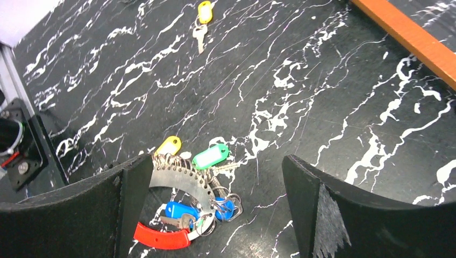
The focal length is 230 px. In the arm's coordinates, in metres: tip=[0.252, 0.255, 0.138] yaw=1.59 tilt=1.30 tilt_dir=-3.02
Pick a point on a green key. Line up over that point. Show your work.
Green key: pixel (214, 155)
Where the gripper would land: (258, 188)
Gap right in the picture ~ -0.050 m
Gap up in the picture ~ 0.042 m
Picture right, in the arm's axes = (cos(yaw), sin(yaw)) = (cos(1.59), sin(1.59)) = (-0.019, 1.000)
Picture up, in the arm's axes = (-sin(yaw), cos(yaw)) = (-1.000, -0.019)
Move = gap right * picture right + gap up * picture up = -0.050 * (-0.019, 1.000) + 0.042 * (-1.000, -0.019) = (-0.041, -0.051) m
Goal = tip + move = (0.252, 0.255) + (-0.041, -0.051) = (0.211, 0.204) m
Length of the move = sqrt((-0.041)**2 + (-0.051)**2) = 0.065 m
Lined up before the move (within 0.02 m)? 0.065 >= 0.02, so no
